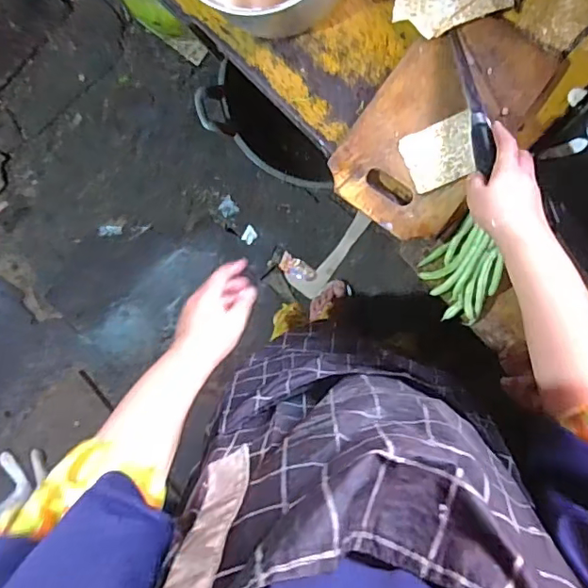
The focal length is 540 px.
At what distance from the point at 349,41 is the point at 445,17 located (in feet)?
0.39

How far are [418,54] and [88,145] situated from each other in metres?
1.11

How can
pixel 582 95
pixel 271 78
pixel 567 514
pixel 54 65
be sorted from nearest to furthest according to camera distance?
pixel 567 514, pixel 582 95, pixel 271 78, pixel 54 65

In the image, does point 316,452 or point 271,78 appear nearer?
point 316,452

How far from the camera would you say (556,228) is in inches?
23.45

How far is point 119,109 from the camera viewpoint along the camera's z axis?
1.41m

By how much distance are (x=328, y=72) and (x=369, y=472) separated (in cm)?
51.5

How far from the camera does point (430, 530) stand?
0.876ft

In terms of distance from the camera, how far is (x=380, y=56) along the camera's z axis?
61.7 centimetres

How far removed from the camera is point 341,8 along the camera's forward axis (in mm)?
621

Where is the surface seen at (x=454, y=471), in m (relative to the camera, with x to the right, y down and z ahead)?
(0.079, 0.082, 0.268)

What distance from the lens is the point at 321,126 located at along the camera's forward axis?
63.6cm

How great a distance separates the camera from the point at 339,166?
24.17 inches

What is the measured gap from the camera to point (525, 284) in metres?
0.45

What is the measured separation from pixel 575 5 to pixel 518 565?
60.6 cm

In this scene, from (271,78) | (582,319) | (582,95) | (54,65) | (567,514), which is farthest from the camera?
(54,65)

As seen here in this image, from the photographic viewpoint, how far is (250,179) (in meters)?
1.31

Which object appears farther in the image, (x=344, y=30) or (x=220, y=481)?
(x=344, y=30)

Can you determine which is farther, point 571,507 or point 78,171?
point 78,171

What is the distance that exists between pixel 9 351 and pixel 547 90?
1402mm

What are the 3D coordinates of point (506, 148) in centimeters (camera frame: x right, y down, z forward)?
(21.0, -14.6, 50.0)

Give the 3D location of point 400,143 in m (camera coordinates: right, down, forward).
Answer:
(0.127, -0.179, 0.600)

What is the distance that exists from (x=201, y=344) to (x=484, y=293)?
328mm
